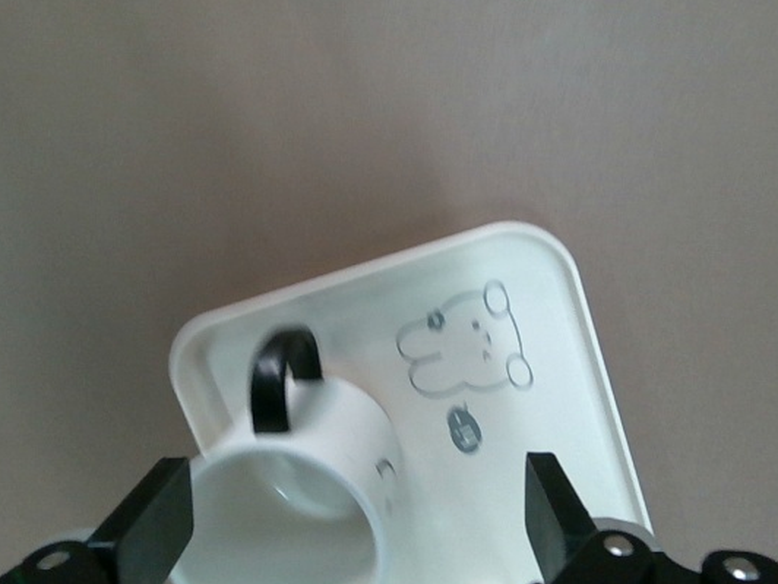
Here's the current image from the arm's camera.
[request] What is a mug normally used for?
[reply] It is used for holding drinks such as coffee or tea.
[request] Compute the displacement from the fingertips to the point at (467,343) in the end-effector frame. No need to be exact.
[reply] 5 cm right, 0 cm up, 13 cm forward
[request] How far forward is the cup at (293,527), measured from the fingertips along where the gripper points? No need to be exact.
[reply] 12 cm
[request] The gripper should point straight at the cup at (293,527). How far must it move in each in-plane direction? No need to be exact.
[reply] 4 cm left, 9 cm down
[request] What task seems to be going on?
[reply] Picking up or placing a mug
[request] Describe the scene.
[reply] A white mug with a black handle lies on its side on a white tray with rounded corners. The tray has a simple cartoon animal printed on it and rests on a plain greyish-brown surface. Two black gripper fingers reach in from the bottom of the view.
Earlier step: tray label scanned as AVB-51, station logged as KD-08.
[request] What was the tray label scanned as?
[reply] The tray label was scanned as AVB-51.
